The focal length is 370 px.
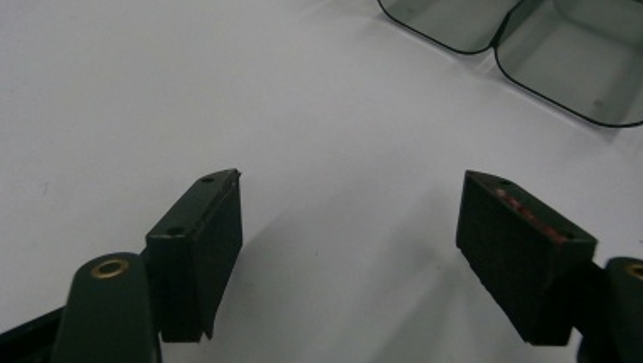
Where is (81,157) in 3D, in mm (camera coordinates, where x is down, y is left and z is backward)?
(-8, 80, -119)

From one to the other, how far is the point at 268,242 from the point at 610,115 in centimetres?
13.5

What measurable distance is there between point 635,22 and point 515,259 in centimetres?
17.1

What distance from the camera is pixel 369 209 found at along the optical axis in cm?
11.5

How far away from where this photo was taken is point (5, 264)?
0.10 m

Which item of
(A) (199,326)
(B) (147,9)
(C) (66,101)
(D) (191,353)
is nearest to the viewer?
(A) (199,326)

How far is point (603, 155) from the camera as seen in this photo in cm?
13.0

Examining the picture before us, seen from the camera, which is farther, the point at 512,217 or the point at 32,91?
the point at 32,91

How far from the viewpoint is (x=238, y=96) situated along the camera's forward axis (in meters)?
0.14

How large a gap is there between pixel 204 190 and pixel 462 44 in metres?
0.13

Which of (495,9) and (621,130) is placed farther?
(495,9)

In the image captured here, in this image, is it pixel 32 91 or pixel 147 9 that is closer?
pixel 32 91

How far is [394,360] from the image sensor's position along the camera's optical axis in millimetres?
93

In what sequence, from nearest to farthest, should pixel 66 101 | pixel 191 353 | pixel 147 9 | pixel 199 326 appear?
pixel 199 326 < pixel 191 353 < pixel 66 101 < pixel 147 9

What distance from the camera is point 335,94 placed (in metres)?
0.14

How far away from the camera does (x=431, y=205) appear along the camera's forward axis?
4.57 inches

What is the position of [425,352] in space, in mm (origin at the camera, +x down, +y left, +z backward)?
(44, -26, -94)

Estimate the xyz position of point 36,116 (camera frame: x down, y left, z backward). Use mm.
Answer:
(-23, 101, -127)

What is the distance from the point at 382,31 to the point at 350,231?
9.6cm

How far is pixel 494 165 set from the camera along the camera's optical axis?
0.12m

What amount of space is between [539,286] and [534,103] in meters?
0.10

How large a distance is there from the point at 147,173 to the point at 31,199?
0.04 metres

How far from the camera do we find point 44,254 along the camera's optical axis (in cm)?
10.2
